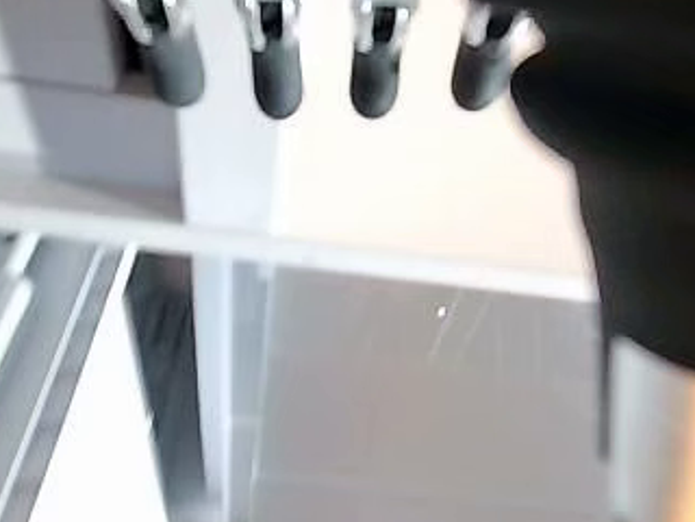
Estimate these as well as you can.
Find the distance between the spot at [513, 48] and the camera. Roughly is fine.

about 6 inches

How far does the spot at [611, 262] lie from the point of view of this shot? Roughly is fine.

about 3 inches

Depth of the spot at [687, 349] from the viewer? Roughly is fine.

about 3 inches

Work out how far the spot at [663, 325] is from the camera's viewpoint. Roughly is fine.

about 3 inches

